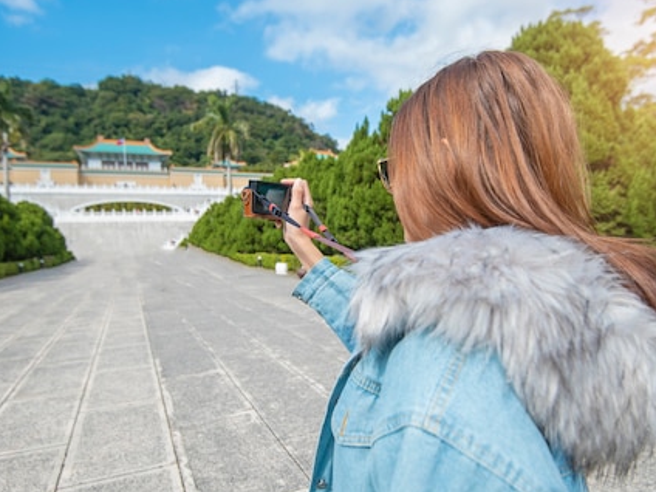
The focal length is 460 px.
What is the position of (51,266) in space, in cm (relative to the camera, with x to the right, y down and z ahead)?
(-1340, 105, 2327)

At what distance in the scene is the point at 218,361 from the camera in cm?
517

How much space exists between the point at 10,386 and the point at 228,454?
112 inches

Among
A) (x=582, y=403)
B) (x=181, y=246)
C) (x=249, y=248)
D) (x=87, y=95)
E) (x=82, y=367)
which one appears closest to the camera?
(x=582, y=403)

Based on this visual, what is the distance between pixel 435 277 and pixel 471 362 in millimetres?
122

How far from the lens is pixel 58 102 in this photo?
7324 centimetres

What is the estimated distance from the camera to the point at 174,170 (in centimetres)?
5391

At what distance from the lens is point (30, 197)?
143ft

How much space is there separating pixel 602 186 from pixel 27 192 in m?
48.7

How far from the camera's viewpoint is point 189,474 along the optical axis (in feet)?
8.85

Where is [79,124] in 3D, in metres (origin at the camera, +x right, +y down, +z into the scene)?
(-35.68, -17.46, 69.61)

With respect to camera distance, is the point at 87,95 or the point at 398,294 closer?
the point at 398,294

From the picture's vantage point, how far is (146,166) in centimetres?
6021

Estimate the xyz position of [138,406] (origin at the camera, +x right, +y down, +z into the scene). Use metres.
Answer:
(-1.55, 1.32, 3.85)

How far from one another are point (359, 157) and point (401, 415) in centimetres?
1123

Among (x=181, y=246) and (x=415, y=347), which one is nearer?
(x=415, y=347)

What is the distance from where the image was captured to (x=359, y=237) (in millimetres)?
11280

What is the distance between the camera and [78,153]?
57.5 meters

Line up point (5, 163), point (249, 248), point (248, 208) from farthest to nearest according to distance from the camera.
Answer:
point (5, 163), point (249, 248), point (248, 208)

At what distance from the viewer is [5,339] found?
6.62 metres

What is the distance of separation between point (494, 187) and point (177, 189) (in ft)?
171

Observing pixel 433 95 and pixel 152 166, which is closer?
pixel 433 95

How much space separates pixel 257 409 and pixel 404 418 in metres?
3.35
